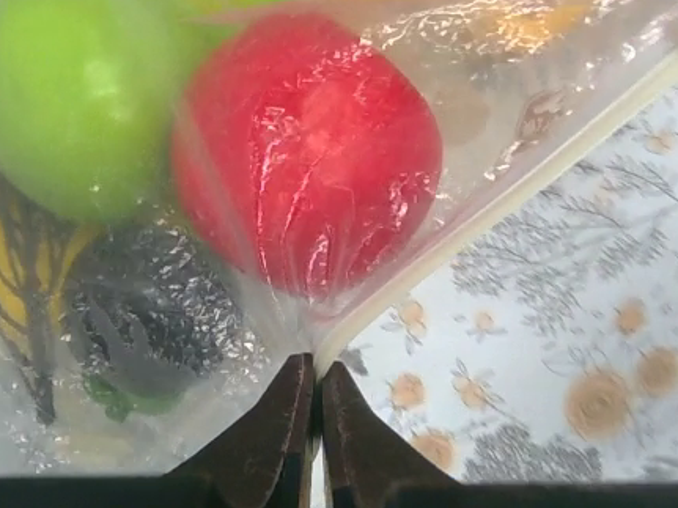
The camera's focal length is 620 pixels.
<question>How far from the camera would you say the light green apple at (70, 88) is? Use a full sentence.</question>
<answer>Looking through the camera, the light green apple at (70, 88) is about 21.6 centimeters away.</answer>
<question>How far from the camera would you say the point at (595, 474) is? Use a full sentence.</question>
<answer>Looking through the camera, the point at (595, 474) is about 35.9 centimeters away.</answer>
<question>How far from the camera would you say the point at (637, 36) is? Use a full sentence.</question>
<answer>Looking through the camera, the point at (637, 36) is about 13.0 centimeters away.</answer>
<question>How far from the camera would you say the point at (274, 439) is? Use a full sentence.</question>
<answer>Looking through the camera, the point at (274, 439) is about 9.1 centimeters away.</answer>
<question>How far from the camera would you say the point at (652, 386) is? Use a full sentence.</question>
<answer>Looking through the camera, the point at (652, 386) is about 36.4 centimeters away.</answer>
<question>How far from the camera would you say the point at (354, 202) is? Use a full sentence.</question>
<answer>Looking through the camera, the point at (354, 202) is about 15.8 centimeters away.</answer>
